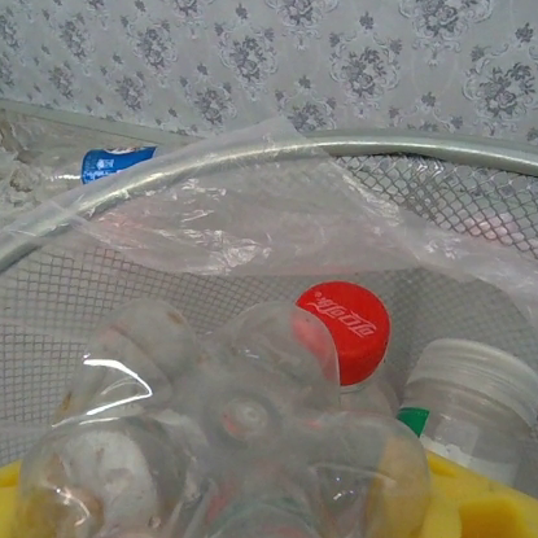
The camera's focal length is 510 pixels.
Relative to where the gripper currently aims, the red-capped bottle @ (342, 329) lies 3.6 cm right and 0.2 cm up.
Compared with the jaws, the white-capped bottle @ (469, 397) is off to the right.
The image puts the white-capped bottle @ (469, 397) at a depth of 12.4 cm.
